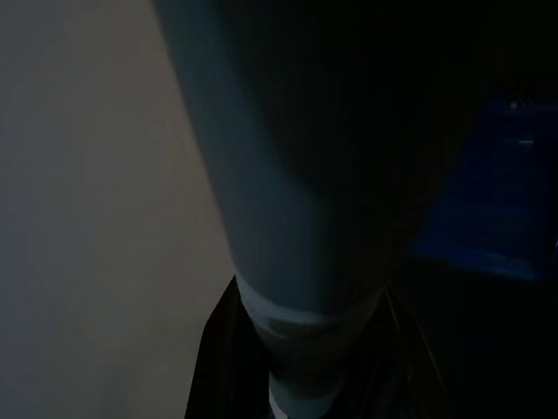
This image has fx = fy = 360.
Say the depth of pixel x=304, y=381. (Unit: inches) 3.0 in.
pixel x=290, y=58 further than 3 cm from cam yep
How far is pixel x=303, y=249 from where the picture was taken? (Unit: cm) Its depth is about 6.0 cm.
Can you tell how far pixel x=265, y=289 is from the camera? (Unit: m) Depth: 0.061 m.
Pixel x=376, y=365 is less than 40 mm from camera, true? nope
